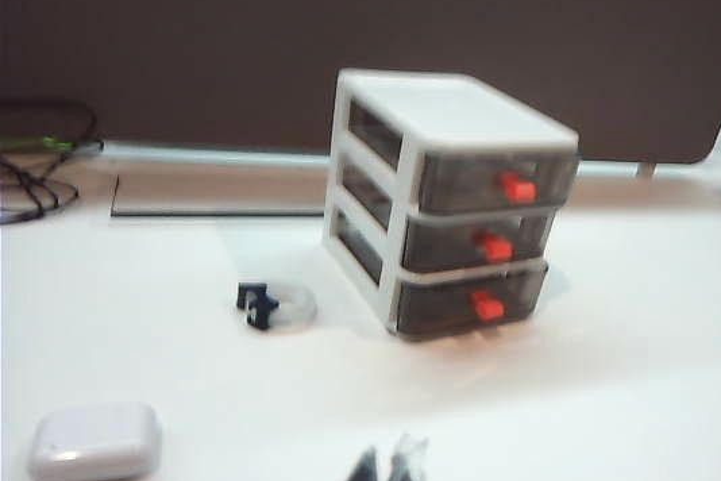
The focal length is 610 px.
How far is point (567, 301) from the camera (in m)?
0.550
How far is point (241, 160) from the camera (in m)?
0.707
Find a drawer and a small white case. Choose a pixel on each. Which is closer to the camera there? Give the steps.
Drawer: pixel (463, 306), depth ≈ 46.5 cm
Small white case: pixel (110, 441), depth ≈ 30.7 cm
Comparison: 30.7 < 46.5
Answer: small white case
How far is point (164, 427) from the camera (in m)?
0.346
